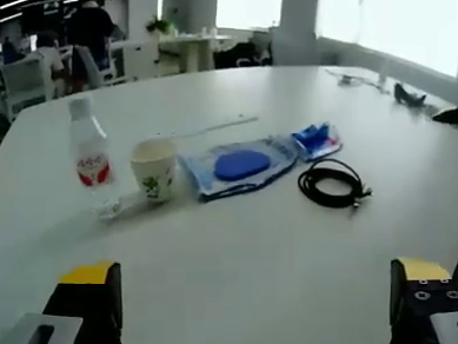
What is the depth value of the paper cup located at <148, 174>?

Maybe 31.8 cm.

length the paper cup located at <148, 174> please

9.3 cm, roughly.

